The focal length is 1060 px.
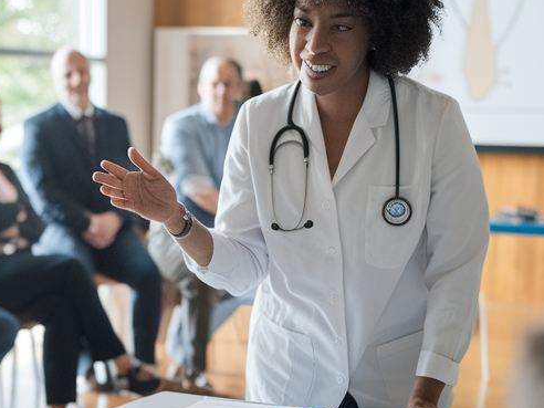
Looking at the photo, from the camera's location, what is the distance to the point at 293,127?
2263 mm

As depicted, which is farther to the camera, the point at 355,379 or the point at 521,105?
the point at 521,105

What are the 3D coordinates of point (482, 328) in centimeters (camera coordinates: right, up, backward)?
(104, -62, -525)

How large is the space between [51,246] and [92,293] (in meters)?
0.54

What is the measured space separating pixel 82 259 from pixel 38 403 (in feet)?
2.24

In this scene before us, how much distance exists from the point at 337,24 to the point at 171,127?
315cm

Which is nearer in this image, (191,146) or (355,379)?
(355,379)

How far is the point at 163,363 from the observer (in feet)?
17.9

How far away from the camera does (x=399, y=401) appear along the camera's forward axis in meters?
2.16

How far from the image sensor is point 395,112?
2.24m

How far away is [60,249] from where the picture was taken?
478cm

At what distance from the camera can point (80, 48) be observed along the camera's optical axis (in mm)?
7045

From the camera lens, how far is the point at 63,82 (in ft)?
17.0

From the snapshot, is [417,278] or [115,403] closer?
[417,278]

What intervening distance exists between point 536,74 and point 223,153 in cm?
229

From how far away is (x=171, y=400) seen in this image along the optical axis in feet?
6.69

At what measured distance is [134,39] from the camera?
7426 mm

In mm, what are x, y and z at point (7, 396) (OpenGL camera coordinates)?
(-1243, -900, -4859)

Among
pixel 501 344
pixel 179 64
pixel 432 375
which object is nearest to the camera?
pixel 432 375

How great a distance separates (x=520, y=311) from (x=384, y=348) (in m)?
4.74

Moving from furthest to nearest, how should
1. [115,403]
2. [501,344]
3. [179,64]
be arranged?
[179,64], [501,344], [115,403]

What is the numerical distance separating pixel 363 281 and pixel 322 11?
0.55 meters

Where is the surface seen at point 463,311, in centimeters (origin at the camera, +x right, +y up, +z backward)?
(37, -21, -209)
